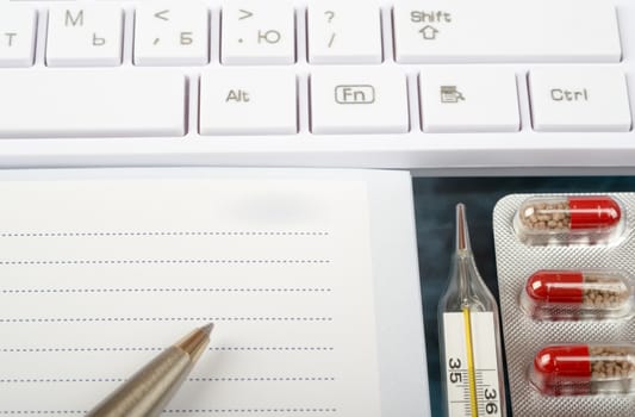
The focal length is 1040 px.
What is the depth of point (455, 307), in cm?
21.2
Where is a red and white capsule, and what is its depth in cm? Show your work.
Pixel: (568, 217)
Endpoints: (516, 222), (621, 213)
Span in pixels = sqrt((621 - 516)^2 + (222 - 213)^2) = 105 px
Actual span: about 2.2 cm
Depth = focal length * actual span / span in pixels = 1040 * 2.2 / 105 = 21.8 cm
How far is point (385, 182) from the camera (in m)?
0.217
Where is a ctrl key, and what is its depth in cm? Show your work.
Pixel: (579, 99)
Endpoints: (529, 94), (629, 105)
Span in pixels = sqrt((629 - 529)^2 + (105 - 94)^2) = 101 px
Actual span: about 2.1 cm
Depth = focal length * actual span / span in pixels = 1040 * 2.1 / 101 = 21.6 cm
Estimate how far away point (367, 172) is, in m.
0.218
